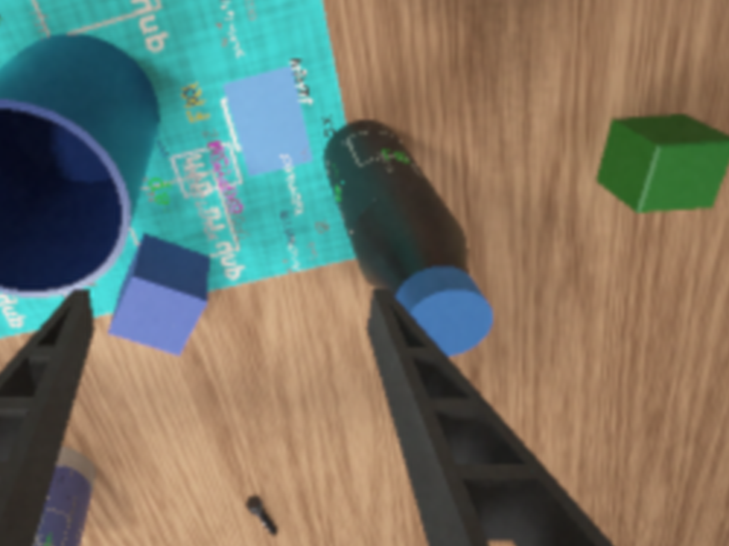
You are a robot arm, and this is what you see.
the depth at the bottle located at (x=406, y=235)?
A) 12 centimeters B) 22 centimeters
B
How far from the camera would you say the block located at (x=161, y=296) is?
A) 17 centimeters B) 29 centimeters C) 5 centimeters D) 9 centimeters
B
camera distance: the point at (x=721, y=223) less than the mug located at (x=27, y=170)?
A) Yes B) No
B
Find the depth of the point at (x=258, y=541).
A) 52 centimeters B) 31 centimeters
A
